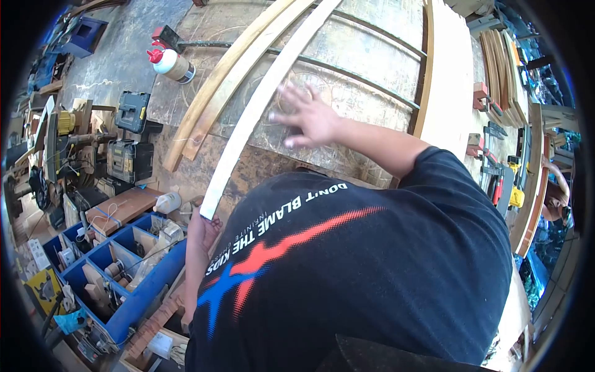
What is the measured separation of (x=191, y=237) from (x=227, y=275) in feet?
0.973

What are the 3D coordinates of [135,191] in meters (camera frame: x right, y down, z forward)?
(-1.441, -0.005, 1.301)

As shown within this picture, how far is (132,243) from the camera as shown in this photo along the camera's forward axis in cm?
94.7

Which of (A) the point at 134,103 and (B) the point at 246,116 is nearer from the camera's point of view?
(B) the point at 246,116

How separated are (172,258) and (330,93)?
3.865ft

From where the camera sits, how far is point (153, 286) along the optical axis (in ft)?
2.294

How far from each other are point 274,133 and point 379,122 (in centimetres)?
31.4

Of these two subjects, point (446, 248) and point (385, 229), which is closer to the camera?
point (446, 248)

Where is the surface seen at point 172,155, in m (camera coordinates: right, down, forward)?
(-0.328, -0.101, 0.440)

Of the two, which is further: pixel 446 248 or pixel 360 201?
pixel 360 201

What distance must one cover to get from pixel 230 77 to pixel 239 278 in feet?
1.487

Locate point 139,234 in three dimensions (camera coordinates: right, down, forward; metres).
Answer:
(-1.015, 0.277, 0.935)

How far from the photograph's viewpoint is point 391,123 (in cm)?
50.7

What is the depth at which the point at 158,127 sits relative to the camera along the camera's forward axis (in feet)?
4.206

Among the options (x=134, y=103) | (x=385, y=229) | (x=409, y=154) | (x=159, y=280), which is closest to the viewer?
(x=385, y=229)

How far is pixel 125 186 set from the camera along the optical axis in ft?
3.972

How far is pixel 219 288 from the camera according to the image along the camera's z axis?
20.8 cm

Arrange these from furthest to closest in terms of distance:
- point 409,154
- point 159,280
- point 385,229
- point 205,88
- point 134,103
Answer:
point 134,103
point 159,280
point 205,88
point 409,154
point 385,229

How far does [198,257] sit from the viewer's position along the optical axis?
1.478 ft

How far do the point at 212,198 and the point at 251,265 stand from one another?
0.311 m

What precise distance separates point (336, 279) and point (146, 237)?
1.298 metres

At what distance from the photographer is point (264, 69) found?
464mm

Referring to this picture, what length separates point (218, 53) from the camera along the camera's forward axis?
44.5 centimetres
